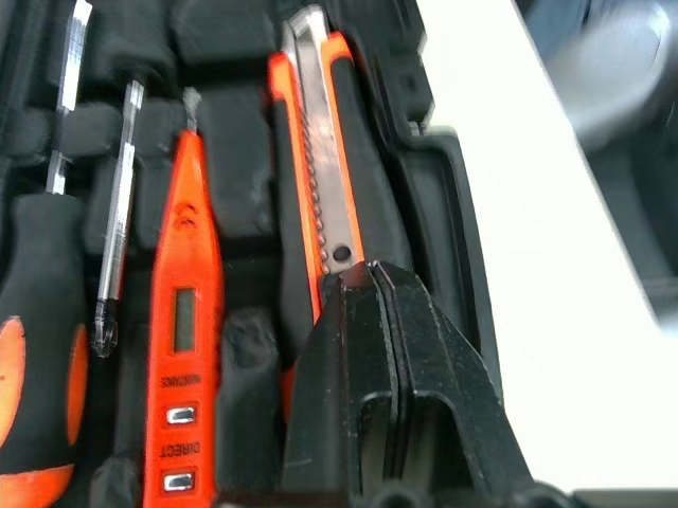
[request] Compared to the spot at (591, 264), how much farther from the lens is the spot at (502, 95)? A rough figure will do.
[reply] That's about 0.03 m.
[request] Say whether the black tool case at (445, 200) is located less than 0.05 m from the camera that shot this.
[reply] no
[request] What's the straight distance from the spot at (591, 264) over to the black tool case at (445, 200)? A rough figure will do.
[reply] It comes to 0.06 m.
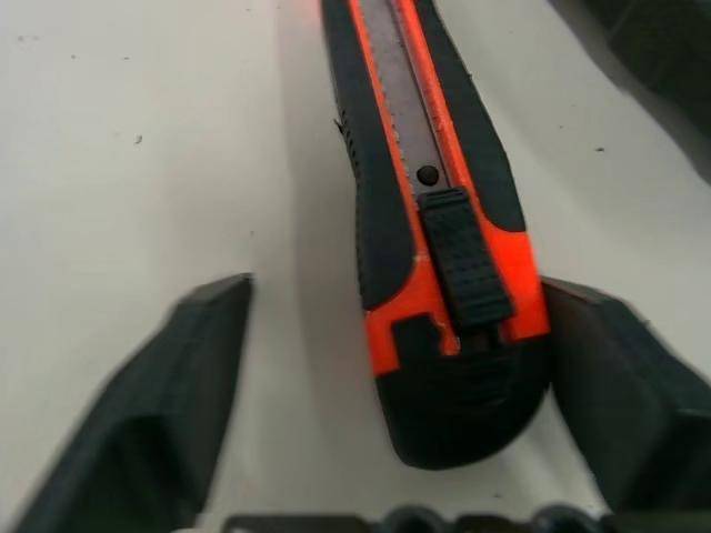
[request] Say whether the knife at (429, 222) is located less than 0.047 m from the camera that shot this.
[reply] no
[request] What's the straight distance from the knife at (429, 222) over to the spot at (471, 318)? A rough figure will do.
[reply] It comes to 0.02 m.
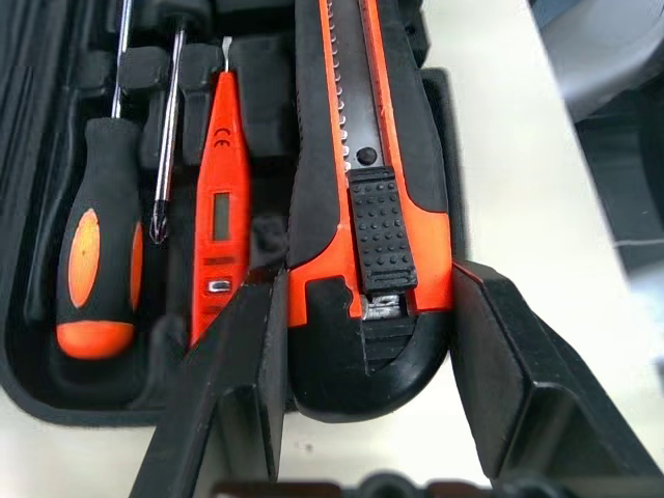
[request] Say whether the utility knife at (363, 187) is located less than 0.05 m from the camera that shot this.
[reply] no
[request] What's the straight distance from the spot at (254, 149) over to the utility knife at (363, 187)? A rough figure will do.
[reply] It comes to 0.06 m.
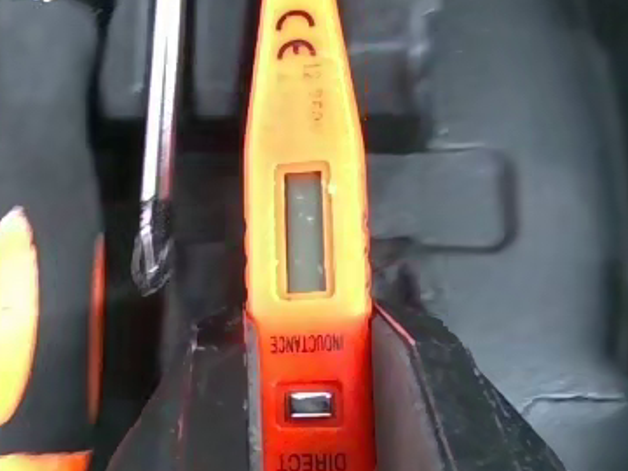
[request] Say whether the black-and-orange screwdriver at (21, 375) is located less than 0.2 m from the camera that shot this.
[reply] yes
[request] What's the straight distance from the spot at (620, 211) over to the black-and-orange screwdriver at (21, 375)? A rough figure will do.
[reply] It comes to 0.10 m.
